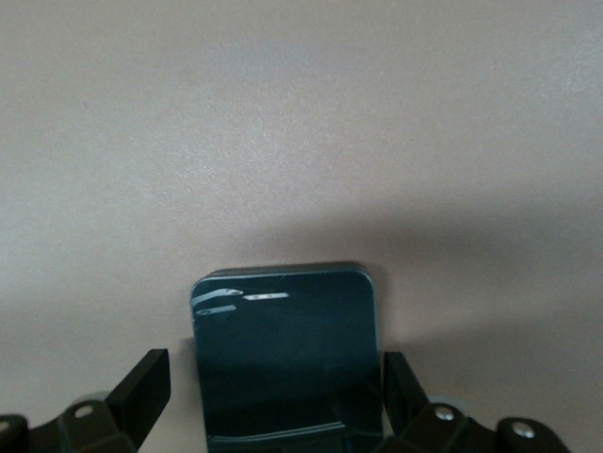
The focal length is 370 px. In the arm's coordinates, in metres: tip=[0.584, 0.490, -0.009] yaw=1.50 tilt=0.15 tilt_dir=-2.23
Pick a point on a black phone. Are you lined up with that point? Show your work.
Black phone: pixel (288, 359)
Where the gripper would land: (279, 360)
Offset right in the picture ≈ 0.007 m
Offset up in the picture ≈ 0.009 m
Picture right, in the arm's axes = (cos(yaw), sin(yaw)) = (cos(1.50), sin(1.50)) = (0.071, 0.997)
Picture up, in the arm's axes = (-sin(yaw), cos(yaw)) = (-0.997, 0.071)
Move = offset right * picture right + offset up * picture up = 0.007 * (0.071, 0.997) + 0.009 * (-0.997, 0.071) = (-0.008, 0.008) m
Target = tip + move = (0.584, 0.490) + (-0.008, 0.008) = (0.576, 0.498) m
Length of the move = sqrt((-0.008)^2 + 0.008^2) = 0.011 m
Lined up (within 0.02 m)? 0.011 < 0.02, so yes
